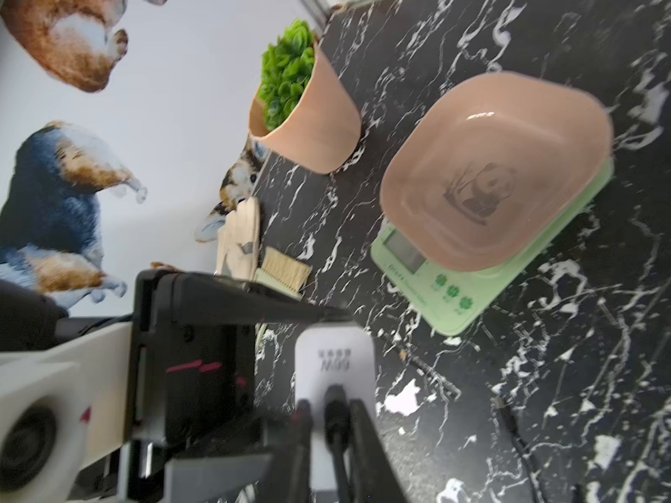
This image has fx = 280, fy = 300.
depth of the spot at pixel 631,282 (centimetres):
20.4
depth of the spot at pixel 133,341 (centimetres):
12.4
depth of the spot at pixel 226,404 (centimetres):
14.8
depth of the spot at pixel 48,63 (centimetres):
41.1
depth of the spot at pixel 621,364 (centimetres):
19.6
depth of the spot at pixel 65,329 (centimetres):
14.4
